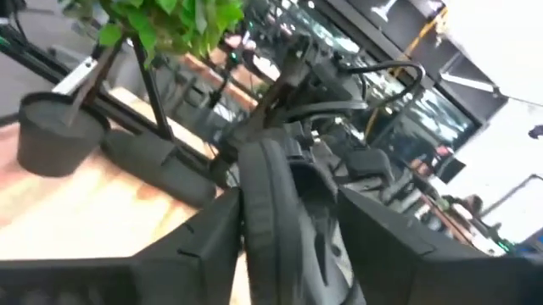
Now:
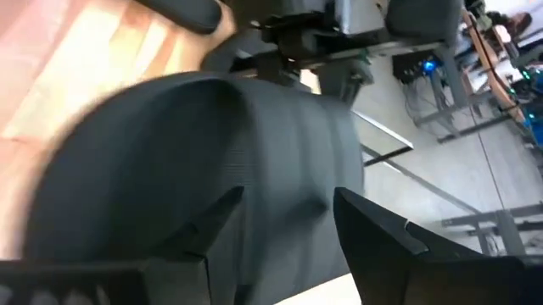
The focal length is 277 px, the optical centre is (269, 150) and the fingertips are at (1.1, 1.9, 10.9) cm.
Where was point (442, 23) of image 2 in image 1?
[380, 164]
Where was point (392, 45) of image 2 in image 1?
[351, 185]
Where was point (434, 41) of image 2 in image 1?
[377, 178]
